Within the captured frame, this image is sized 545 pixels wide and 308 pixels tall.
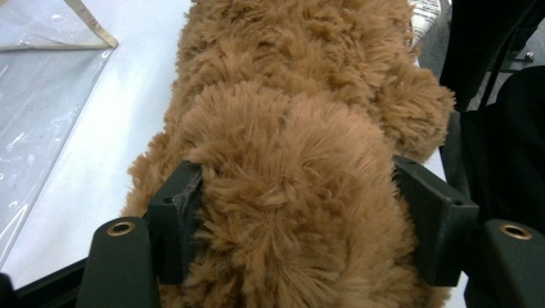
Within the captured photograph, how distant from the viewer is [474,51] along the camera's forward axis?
40.3cm

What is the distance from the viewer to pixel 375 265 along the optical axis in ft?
0.25

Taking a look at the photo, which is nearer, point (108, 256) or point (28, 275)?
point (108, 256)

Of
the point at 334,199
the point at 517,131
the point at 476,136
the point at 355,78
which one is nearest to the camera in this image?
the point at 334,199

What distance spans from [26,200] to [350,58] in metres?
0.25

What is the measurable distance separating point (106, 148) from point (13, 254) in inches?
3.70

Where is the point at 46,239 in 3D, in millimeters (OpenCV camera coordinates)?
(-160, 60, 196)

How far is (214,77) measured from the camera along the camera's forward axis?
0.410 feet

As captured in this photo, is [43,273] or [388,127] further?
[43,273]

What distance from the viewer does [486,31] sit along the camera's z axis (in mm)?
378

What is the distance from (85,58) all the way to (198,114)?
27.9 centimetres

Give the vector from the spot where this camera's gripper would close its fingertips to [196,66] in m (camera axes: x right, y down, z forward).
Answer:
(-0.047, -0.051, 0.023)

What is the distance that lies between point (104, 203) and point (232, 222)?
0.17 metres

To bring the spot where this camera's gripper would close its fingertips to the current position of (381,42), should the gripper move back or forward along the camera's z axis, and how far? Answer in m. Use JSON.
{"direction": "forward", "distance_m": 0.020}

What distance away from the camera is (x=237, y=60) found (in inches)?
4.94

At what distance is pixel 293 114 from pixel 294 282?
0.05 meters

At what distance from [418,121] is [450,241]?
72 millimetres

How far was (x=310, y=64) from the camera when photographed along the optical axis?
0.393 ft

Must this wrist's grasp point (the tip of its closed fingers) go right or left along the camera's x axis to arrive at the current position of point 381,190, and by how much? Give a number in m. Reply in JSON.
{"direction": "right", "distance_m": 0.022}

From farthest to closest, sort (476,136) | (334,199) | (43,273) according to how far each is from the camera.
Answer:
(476,136) → (43,273) → (334,199)

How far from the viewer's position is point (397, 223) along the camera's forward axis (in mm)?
81

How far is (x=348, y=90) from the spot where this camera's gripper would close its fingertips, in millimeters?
41

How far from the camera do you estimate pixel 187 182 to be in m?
0.08

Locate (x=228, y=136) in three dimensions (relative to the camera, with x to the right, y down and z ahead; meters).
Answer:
(-0.014, -0.006, 0.088)

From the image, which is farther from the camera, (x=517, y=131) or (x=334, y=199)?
(x=517, y=131)

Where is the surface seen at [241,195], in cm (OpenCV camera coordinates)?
(-0.9, 1.2, 7.9)

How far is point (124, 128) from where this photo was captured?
24.4 cm
